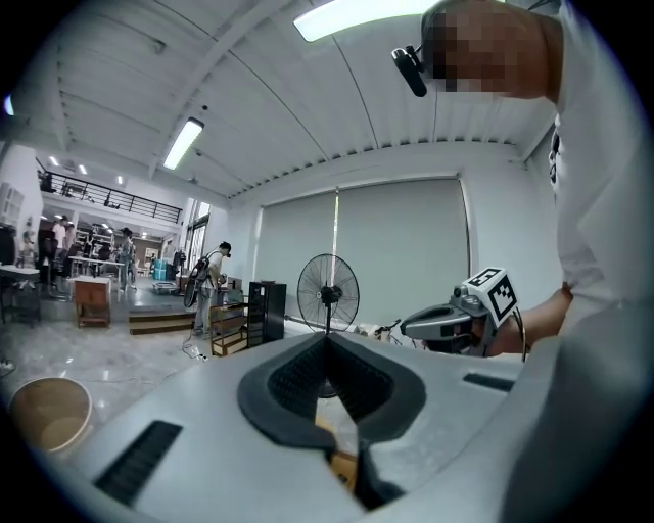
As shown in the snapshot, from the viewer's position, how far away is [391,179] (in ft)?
6.323

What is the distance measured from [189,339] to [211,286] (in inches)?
38.13

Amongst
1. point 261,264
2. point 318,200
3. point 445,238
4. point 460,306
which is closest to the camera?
point 460,306

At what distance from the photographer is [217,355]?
5.328 ft

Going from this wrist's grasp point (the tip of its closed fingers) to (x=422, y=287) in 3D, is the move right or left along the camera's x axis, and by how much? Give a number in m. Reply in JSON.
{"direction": "right", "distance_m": 1.177}

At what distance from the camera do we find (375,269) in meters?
1.970

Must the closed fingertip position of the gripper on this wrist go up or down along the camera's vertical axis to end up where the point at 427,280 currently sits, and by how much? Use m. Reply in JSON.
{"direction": "down", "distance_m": 0.252}

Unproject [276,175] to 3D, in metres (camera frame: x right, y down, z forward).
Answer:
(-0.886, -1.484, 2.604)

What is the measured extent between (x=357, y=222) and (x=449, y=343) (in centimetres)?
210.3

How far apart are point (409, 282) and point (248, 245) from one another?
2.898 metres

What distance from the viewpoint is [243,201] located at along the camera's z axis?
125.22 inches

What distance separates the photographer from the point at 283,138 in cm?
172.4

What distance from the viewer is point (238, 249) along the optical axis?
310.0 cm

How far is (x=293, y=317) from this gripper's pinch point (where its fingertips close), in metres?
2.608

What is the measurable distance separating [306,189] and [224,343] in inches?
106.12

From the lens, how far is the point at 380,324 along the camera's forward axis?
1794mm

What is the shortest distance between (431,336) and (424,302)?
1.797m

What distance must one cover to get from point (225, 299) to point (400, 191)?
114.17 inches

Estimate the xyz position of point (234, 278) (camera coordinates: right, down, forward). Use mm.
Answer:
(-1918, 499, 3007)

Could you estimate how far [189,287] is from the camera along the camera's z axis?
6.645 feet

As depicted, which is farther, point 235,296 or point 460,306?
point 235,296

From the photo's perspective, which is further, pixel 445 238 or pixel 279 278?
pixel 279 278

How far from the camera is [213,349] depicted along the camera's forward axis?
165.6 centimetres

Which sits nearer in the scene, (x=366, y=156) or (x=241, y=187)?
(x=366, y=156)

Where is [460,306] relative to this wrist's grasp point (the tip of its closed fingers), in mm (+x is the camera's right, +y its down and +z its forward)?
(232, 39, 103)

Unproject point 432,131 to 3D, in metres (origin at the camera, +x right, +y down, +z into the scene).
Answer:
(1.305, -1.495, 1.320)

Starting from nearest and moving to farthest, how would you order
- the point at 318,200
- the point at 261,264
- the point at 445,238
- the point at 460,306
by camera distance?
the point at 460,306 → the point at 445,238 → the point at 318,200 → the point at 261,264
